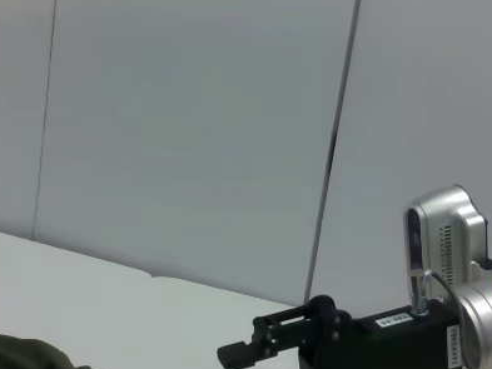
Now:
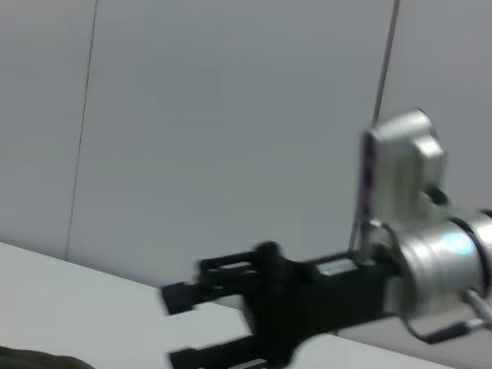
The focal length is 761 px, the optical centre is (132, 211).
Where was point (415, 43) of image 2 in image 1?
[380, 14]
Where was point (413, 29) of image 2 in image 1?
[378, 0]
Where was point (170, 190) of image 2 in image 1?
[138, 167]
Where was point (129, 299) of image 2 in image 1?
[98, 278]
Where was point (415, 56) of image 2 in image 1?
[380, 28]
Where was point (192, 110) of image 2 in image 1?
[157, 86]
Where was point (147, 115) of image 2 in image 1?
[112, 91]
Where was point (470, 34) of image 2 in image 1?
[434, 4]
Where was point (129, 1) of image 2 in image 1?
out of view
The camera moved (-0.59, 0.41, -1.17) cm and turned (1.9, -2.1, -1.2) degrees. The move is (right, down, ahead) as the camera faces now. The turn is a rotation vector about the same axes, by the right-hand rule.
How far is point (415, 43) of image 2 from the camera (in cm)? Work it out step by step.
In image 1: (380, 14)
Lens distortion: small
Without the rotation = (380, 14) rotated by (-1.9, 2.1, 1.2) degrees = (413, 44)
Disparity in x = 413 − 415 = -2 px, too small to triangulate
Depth by eye ≈ 80.7 cm
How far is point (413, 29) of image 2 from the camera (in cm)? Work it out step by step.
In image 1: (378, 0)
Lens distortion: small
Without the rotation = (378, 0) rotated by (-1.9, 2.1, 1.2) degrees = (411, 30)
Disparity in x = 411 − 413 = -2 px, too small to triangulate
Depth by eye ≈ 80.6 cm
